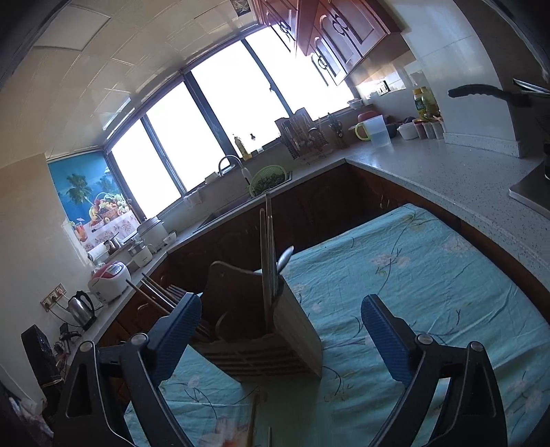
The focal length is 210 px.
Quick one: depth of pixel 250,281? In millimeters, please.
Pixel 250,281 sits about 247 millimeters away.

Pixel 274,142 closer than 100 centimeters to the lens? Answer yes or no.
No

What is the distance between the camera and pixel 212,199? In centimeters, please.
Maybe 184.4 centimeters.

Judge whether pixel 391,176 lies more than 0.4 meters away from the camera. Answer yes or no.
Yes

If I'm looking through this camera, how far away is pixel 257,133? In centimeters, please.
Approximately 176.4 centimeters.

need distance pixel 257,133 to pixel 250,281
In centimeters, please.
Around 181.6 centimeters.

